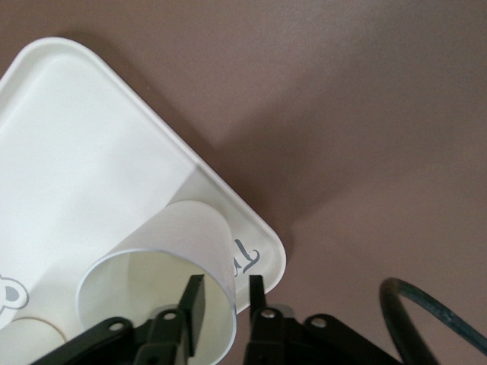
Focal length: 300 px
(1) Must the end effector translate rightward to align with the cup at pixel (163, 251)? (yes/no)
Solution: No
